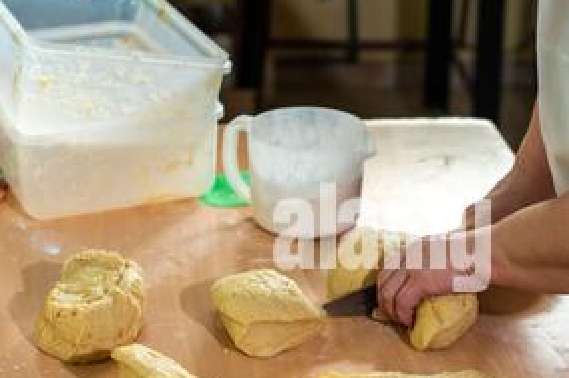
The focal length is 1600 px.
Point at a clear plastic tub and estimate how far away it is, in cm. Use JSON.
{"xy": [87, 89], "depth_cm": 196.7}
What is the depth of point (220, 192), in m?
2.106
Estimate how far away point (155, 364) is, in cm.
164.2
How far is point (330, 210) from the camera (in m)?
1.990
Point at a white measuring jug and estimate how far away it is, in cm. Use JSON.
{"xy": [300, 167], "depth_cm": 195.9}
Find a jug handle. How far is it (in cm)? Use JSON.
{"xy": [234, 155], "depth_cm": 207.2}
